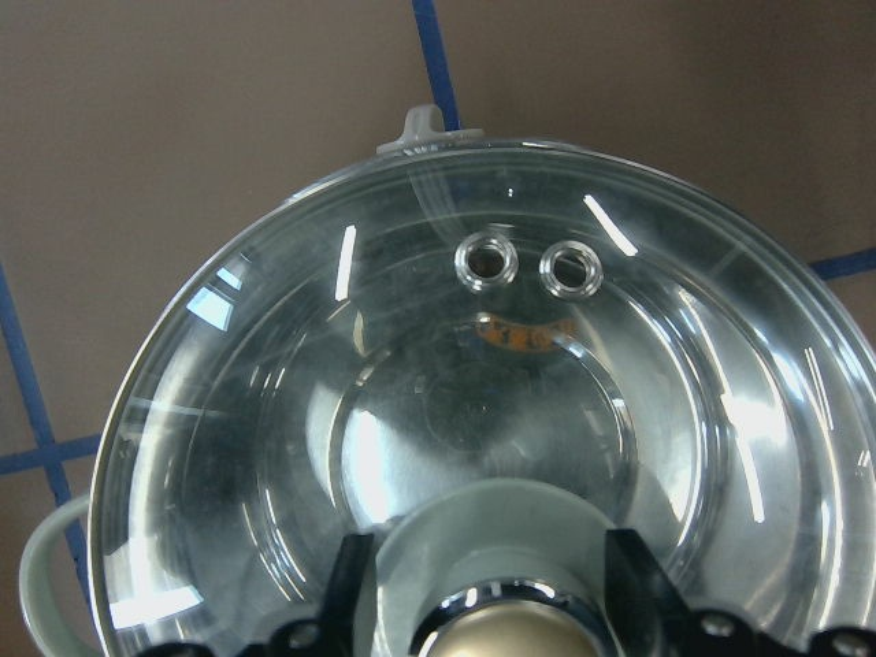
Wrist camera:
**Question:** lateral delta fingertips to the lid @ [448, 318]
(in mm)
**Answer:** Left by 9 mm

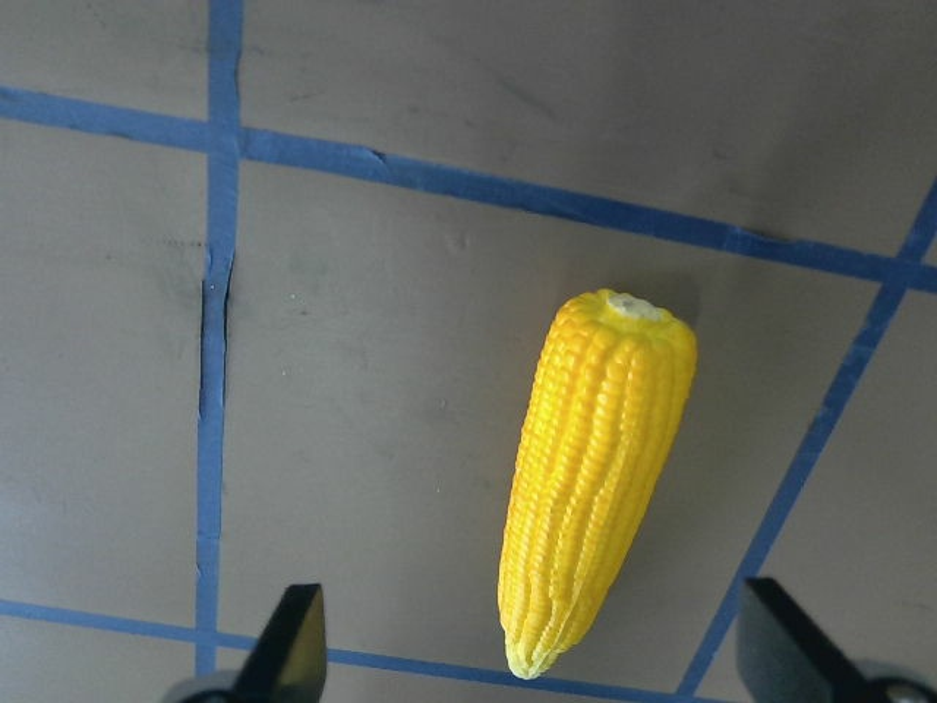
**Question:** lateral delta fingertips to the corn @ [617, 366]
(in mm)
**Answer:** Right by 33 mm

